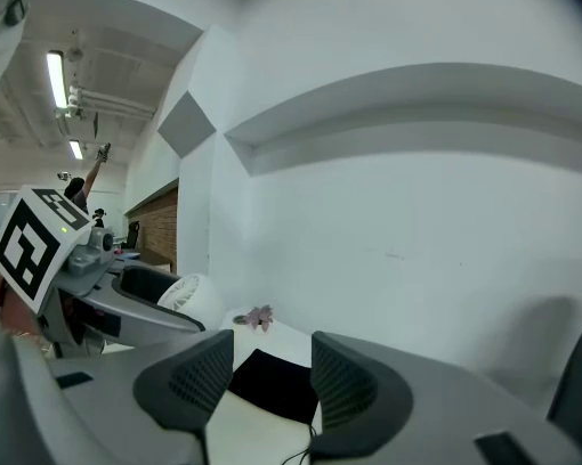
**Question:** Work out how far the point at column 411, row 152 is from the camera's viewpoint. Measure in millimeters. No need to be exact.
**Answer:** 402mm.

**Question:** The point at column 167, row 315 is it farther from camera than the point at column 272, row 251?
**Answer:** No

**Question:** Could you estimate how far the point at column 322, row 95 is from the camera in millimeters? No need to be exact.
**Answer:** Its depth is about 415mm.

**Question:** Let me check the distance from the point at column 411, row 152 to the point at column 167, row 315. Measure in millimeters. No need to be exact.
**Answer:** That's roughly 586mm.

**Question:** what is distance of the point at column 170, row 252 to the camera
Measure in millimeters. No need to be exact.
**Answer:** It's 1442mm away.

